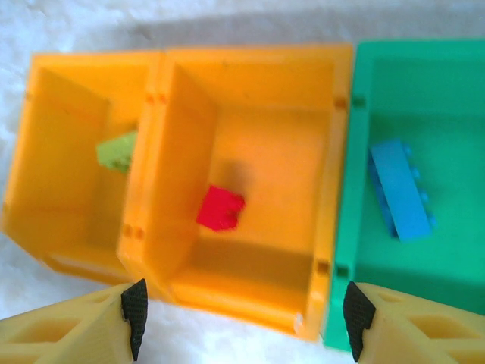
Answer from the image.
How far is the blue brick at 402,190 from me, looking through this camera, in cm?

The blue brick at 402,190 sits about 19 centimetres away.

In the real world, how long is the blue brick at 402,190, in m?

It's 0.06 metres long.

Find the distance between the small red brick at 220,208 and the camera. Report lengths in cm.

About 22 centimetres from the camera.

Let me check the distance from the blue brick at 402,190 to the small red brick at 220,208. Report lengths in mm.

Around 123 millimetres, point to point.

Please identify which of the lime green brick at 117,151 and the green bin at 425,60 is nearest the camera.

The green bin is nearer the lens.

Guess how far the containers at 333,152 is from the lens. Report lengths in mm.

I'd estimate 160 millimetres.

